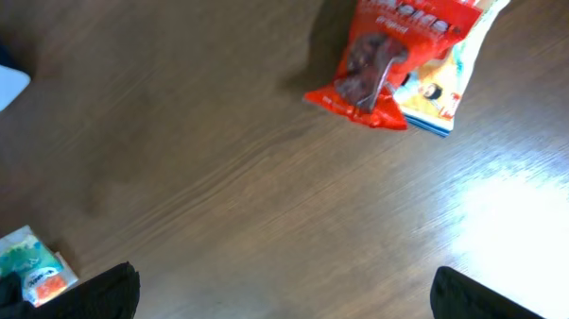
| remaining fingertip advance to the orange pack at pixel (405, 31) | 23.6 cm |
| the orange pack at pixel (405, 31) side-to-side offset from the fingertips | 11.0 cm to the right |
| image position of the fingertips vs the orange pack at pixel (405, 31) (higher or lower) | lower |
